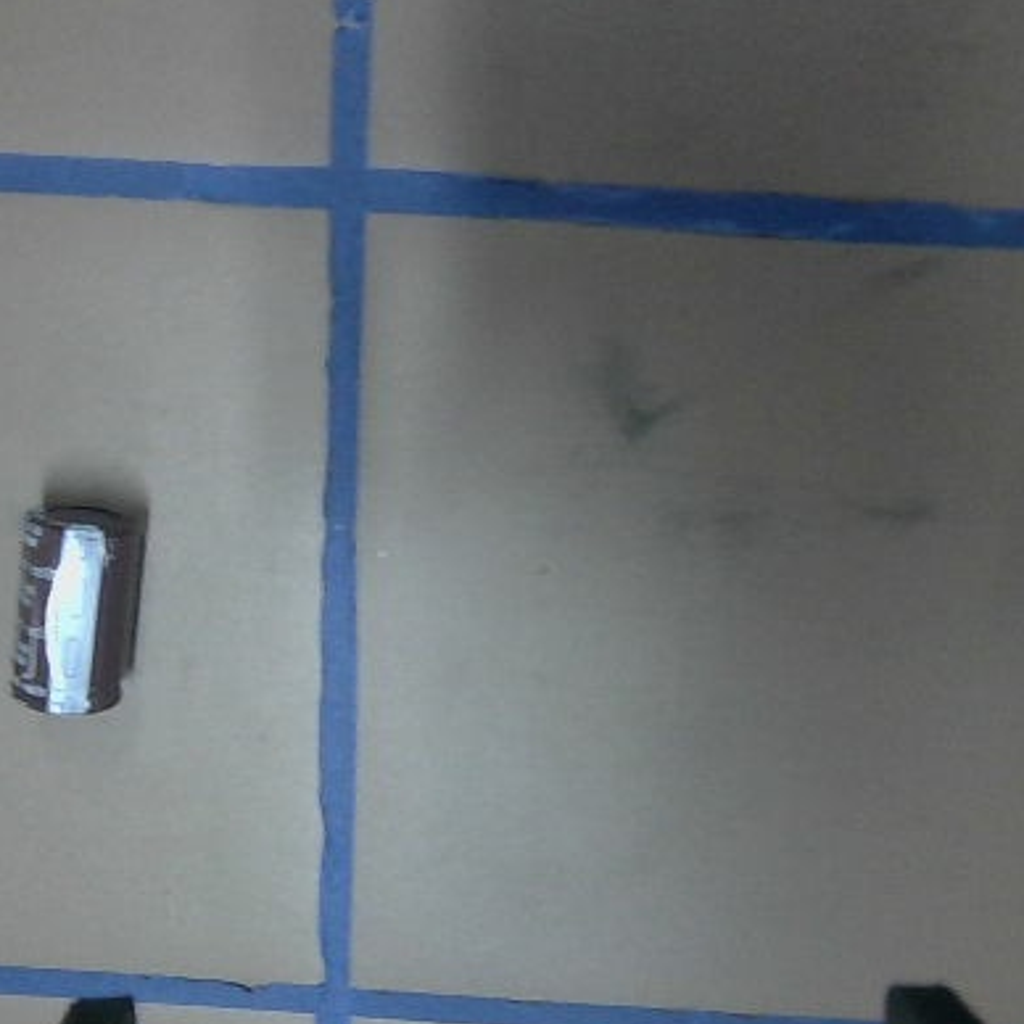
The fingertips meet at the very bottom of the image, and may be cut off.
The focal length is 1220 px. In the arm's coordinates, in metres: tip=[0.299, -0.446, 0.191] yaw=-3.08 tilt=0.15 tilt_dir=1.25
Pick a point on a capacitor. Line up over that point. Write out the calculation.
Capacitor: pixel (77, 597)
Where the gripper would land: (486, 625)
Offset right in the image ≈ -0.106 m
Offset up in the image ≈ 0.015 m
Image right, in the arm's axes = (cos(yaw), sin(yaw)) = (cos(-3.08), sin(-3.08)) = (-0.998, -0.062)
Image up, in the arm's axes = (-sin(yaw), cos(yaw)) = (0.062, -0.998)
Move = offset right · image right + offset up · image up = -0.106 · (-0.998, -0.062) + 0.015 · (0.062, -0.998) = (0.107, -0.008) m
New position = tip + move = (0.299, -0.446) + (0.107, -0.008) = (0.406, -0.454) m
Length of the move = √(0.107² + (-0.008)²) = 0.107 m
Already lined up (within 0.02 m)? 0.107 ≥ 0.02, so no
